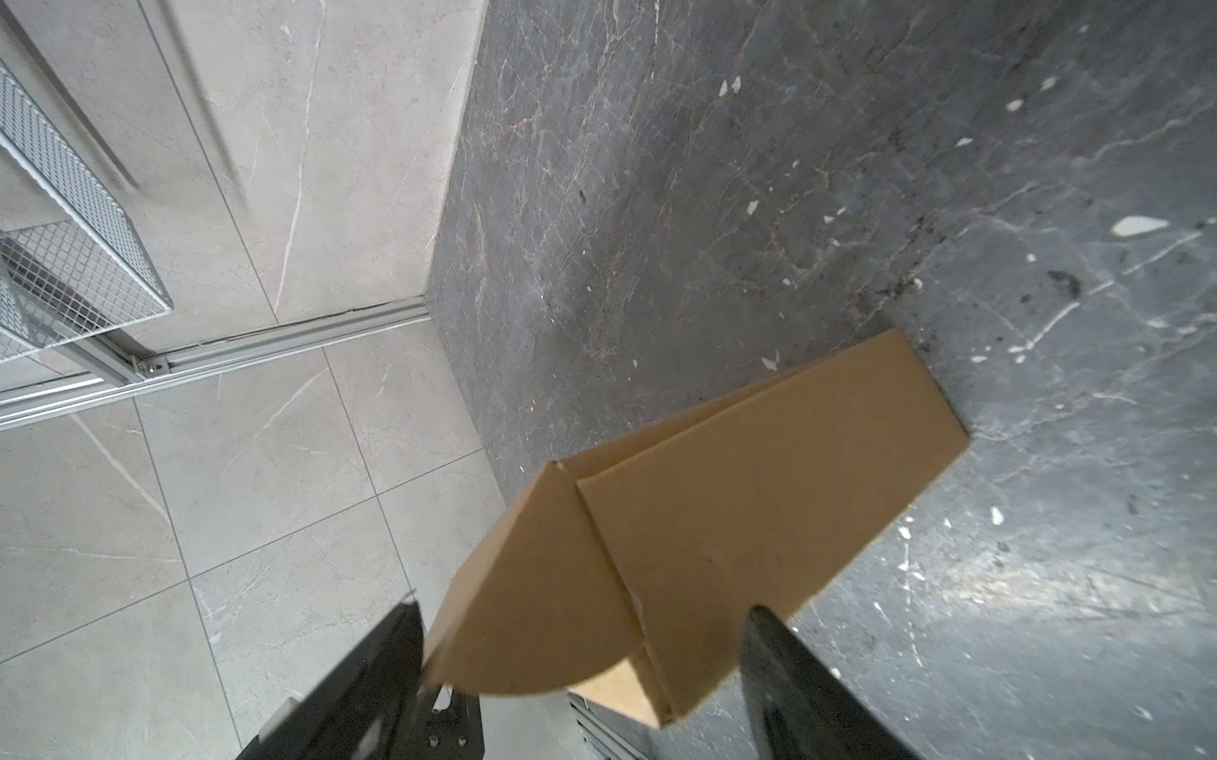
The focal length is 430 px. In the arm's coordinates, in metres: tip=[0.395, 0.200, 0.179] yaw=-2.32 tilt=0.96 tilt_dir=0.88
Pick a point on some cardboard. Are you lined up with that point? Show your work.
Cardboard: pixel (745, 515)
Where the gripper would land if lowered straight down: (915, 392)
Gap right in the image ≈ 0.005 m (measured in the arm's xy plane; from this camera angle, the point appears left of the landing spot)
Gap up in the image ≈ 0.008 m (measured in the arm's xy plane; from this camera angle, the point appears below the landing spot)
Image right, in the arm's axes = (cos(yaw), sin(yaw)) = (cos(-2.32), sin(-2.32)) = (-0.681, -0.732)
Image up, in the arm's axes = (-sin(yaw), cos(yaw)) = (0.732, -0.681)
Move = gap right * image right + gap up * image up = 0.005 * (-0.681, -0.732) + 0.008 * (0.732, -0.681) = (0.002, -0.009) m
Goal = tip + move = (0.395, 0.200) + (0.002, -0.009) = (0.397, 0.191) m
Distance to move = sqrt(0.002^2 + (-0.009)^2) = 0.009 m
Lined up (within 0.02 m)? 0.009 < 0.02, so yes
